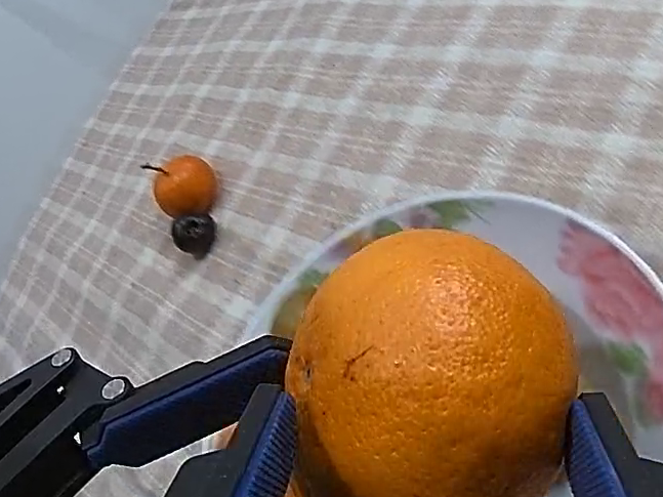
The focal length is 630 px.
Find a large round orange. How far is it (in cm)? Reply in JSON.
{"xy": [436, 391], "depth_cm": 10.4}
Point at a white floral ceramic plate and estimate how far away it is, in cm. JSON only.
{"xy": [635, 304], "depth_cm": 17.6}
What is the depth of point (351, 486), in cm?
10.8
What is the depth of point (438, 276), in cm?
11.3
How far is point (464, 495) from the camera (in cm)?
10.5
